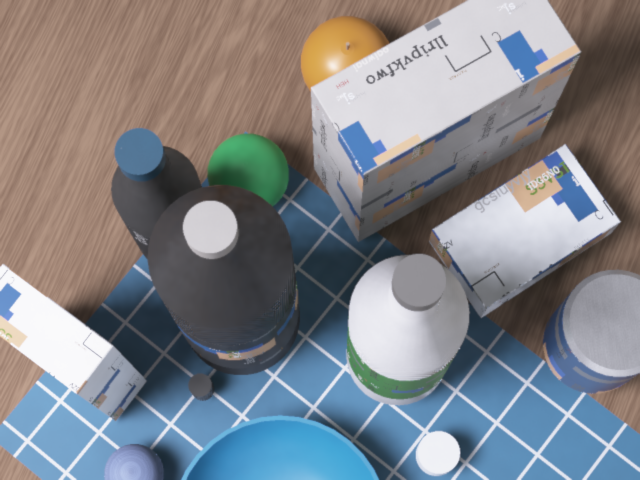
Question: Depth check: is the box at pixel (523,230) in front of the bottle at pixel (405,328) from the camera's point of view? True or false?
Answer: False

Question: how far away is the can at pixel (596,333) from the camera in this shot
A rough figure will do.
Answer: About 1052 millimeters

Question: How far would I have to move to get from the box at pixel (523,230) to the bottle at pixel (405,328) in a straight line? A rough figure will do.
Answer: About 238 millimeters

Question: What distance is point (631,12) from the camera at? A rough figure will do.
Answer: About 1217 millimeters

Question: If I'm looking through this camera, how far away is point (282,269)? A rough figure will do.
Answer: About 930 millimeters

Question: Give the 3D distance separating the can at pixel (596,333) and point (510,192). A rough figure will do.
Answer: About 142 millimeters

